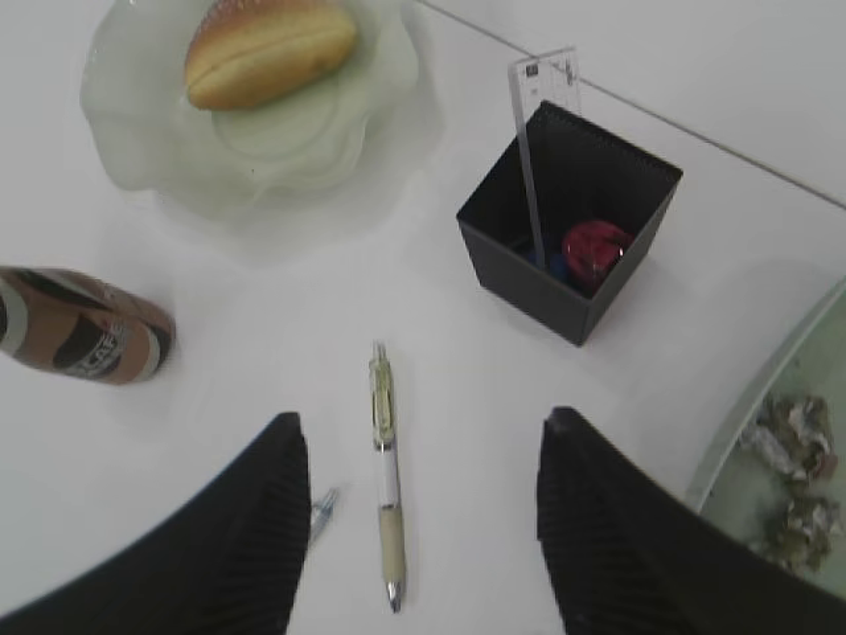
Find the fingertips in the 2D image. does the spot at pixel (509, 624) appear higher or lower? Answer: Lower.
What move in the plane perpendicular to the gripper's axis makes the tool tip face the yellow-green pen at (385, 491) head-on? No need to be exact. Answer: Left 2 cm / down 18 cm.
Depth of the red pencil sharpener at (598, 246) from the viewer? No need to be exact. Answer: Roughly 37 cm.
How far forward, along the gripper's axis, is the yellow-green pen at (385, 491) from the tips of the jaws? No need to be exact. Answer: Roughly 19 cm.
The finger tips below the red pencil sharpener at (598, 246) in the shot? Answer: Yes.
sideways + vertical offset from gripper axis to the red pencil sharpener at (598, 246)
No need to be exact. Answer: Right 11 cm / down 5 cm.
